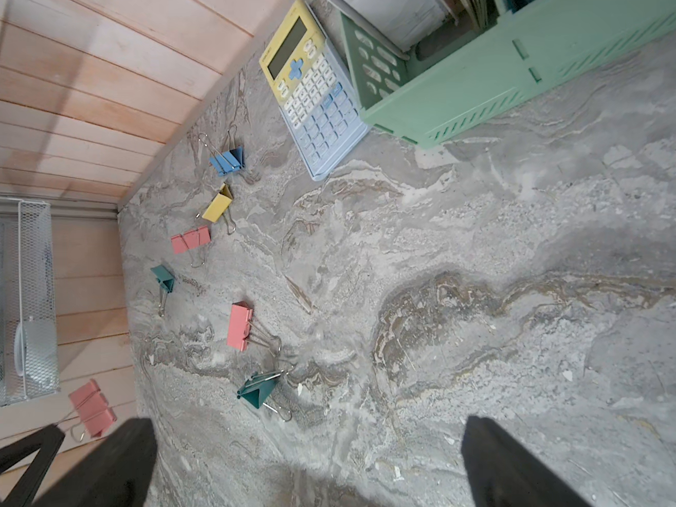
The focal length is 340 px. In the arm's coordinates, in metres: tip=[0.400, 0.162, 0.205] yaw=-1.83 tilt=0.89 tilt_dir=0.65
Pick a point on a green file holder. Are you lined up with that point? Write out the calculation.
Green file holder: pixel (478, 90)
Going straight down, the gripper lands at: (513, 329)
Gap right in the picture ≈ -0.002 m
Gap up in the picture ≈ 0.137 m
Picture right, in the arm's axes = (cos(yaw), sin(yaw)) = (cos(-1.83), sin(-1.83)) = (-0.256, -0.967)
Picture up, in the arm's axes = (-sin(yaw), cos(yaw)) = (0.967, -0.256)
Move = gap right × picture right + gap up × picture up = -0.002 × (-0.256, -0.967) + 0.137 × (0.967, -0.256) = (0.133, -0.033) m
New position = tip + move = (0.400, 0.162) + (0.133, -0.033) = (0.533, 0.129) m
Length of the move = √(0.133² + (-0.033)²) = 0.137 m
Lined up (within 0.02 m)? 0.137 ≥ 0.02, so no
